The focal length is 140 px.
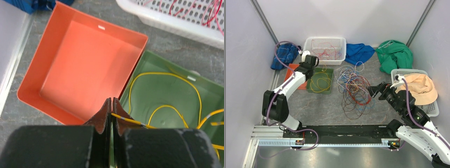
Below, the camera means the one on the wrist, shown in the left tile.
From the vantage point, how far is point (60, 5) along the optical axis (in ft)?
0.813

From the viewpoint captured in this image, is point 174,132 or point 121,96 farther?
point 121,96

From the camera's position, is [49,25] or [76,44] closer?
[49,25]

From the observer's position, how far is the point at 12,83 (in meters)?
0.331

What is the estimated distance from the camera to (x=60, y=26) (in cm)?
28.3

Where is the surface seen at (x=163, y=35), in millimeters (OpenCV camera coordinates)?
(101, -100, 276)

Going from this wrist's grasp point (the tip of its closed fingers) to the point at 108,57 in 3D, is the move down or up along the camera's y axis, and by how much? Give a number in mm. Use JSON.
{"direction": "up", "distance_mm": 77}

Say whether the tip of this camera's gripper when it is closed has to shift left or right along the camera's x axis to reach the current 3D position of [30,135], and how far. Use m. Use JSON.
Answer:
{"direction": "left", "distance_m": 0.019}

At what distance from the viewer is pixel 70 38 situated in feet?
1.006

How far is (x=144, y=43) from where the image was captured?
9.69 inches

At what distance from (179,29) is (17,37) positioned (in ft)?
1.205

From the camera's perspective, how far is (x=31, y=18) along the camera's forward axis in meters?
0.331

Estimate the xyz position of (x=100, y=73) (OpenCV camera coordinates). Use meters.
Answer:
(-0.029, -0.024, 0.294)

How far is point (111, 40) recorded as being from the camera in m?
0.292

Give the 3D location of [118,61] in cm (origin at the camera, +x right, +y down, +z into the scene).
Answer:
(0.9, -4.8, 28.9)

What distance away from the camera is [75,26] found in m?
0.304

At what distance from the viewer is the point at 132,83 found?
27.9cm

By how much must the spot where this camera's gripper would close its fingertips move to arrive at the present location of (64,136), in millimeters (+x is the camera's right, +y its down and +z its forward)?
(-10, -6, -116)

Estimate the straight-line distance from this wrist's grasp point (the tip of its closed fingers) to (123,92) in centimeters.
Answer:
8.0

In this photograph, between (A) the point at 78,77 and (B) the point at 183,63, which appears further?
(A) the point at 78,77

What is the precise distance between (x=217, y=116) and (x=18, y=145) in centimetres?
30.9

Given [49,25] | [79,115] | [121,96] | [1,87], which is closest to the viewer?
[121,96]

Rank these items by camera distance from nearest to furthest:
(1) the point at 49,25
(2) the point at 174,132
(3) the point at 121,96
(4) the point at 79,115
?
(2) the point at 174,132
(3) the point at 121,96
(1) the point at 49,25
(4) the point at 79,115

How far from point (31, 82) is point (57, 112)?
8.2 centimetres

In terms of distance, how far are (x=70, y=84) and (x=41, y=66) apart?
0.069 meters

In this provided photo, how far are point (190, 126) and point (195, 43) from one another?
0.529 ft

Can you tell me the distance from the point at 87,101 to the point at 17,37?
24.2 cm
